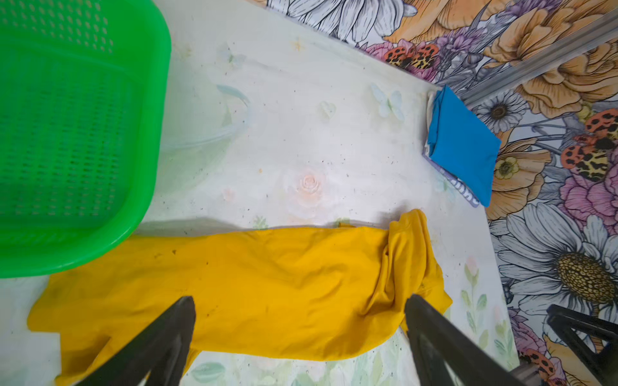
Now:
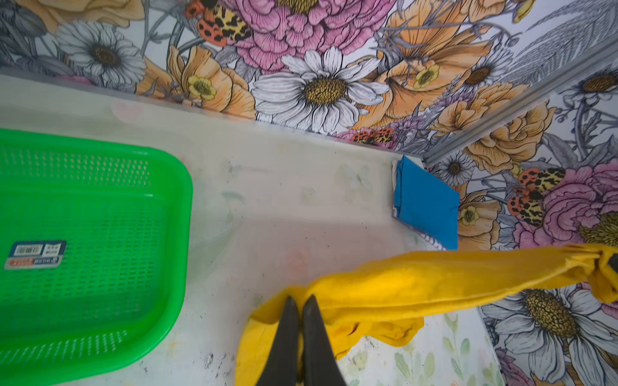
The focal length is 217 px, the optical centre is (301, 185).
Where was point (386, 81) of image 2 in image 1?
out of view
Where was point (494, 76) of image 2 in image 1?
out of view
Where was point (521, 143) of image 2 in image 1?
[602, 78]
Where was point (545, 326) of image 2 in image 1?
[575, 290]
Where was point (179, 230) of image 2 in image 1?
[148, 97]
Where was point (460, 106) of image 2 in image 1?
[537, 18]
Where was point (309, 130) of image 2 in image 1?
[333, 35]
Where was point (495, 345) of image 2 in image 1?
[508, 305]
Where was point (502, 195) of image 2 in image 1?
[557, 144]
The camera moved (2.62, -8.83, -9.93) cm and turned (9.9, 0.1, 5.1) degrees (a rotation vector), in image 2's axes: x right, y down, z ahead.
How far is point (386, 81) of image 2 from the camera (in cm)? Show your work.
Match in image 1: out of view, so can't triangulate
Depth ≈ 53.9 cm
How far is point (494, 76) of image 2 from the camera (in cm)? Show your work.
Match in image 1: out of view, so can't triangulate
Depth ≈ 56.6 cm
